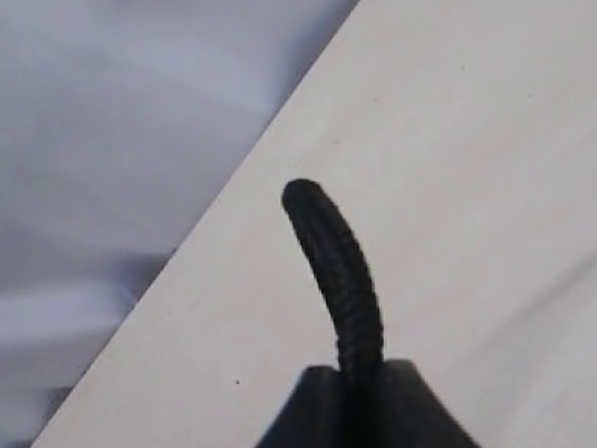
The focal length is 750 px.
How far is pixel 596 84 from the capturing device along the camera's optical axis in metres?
0.292

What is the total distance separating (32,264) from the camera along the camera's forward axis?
469 mm

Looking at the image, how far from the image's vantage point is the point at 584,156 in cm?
29.0

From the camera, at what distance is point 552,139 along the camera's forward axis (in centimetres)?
30.2

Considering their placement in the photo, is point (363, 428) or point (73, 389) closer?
point (363, 428)

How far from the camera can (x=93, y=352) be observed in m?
0.556

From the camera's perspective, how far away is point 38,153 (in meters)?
0.409

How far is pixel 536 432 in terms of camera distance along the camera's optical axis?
0.927 feet

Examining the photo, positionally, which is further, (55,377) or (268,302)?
(55,377)

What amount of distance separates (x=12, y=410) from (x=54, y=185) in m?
0.227

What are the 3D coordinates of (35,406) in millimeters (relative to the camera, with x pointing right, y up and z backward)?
(-199, -138, -578)

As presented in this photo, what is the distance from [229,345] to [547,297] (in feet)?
0.679

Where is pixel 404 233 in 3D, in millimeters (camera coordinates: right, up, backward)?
(50, -5, -352)

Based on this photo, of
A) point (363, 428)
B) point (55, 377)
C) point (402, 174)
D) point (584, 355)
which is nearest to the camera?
point (363, 428)

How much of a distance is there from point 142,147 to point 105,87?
47 millimetres

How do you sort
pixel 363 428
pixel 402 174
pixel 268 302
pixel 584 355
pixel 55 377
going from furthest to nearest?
pixel 55 377 → pixel 268 302 → pixel 402 174 → pixel 584 355 → pixel 363 428

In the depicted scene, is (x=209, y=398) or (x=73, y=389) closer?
(x=209, y=398)

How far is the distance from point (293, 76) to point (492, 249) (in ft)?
0.592

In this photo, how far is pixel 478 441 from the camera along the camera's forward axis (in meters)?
0.301

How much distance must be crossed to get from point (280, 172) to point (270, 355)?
104mm

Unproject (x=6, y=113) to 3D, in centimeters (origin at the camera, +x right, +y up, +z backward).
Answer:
(-14.5, 5.5, -38.5)

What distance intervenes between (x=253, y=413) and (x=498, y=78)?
0.713 ft

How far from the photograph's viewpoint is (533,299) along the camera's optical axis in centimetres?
29.4
